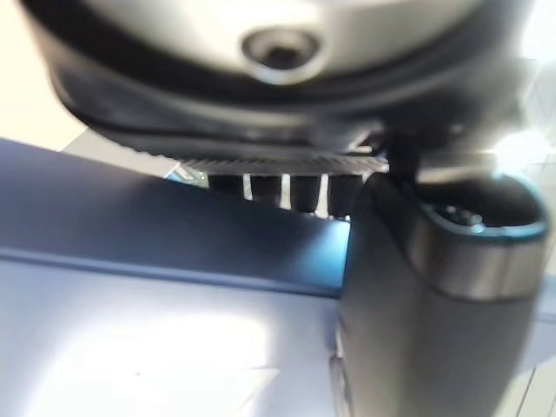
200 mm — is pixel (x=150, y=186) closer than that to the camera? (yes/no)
yes
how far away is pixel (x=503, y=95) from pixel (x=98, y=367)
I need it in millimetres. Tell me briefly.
About 116 mm, straight-line.
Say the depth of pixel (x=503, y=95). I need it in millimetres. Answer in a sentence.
Pixel (x=503, y=95) sits about 46 mm away.
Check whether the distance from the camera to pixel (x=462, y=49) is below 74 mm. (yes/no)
yes
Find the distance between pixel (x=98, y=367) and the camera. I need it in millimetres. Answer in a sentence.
Pixel (x=98, y=367) sits about 74 mm away.
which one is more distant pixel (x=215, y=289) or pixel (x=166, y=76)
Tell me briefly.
Farther: pixel (x=215, y=289)
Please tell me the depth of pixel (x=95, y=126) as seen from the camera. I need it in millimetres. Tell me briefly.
Roughly 55 mm from the viewpoint.
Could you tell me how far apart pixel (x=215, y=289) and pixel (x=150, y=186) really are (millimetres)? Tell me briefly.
roughly 38 mm
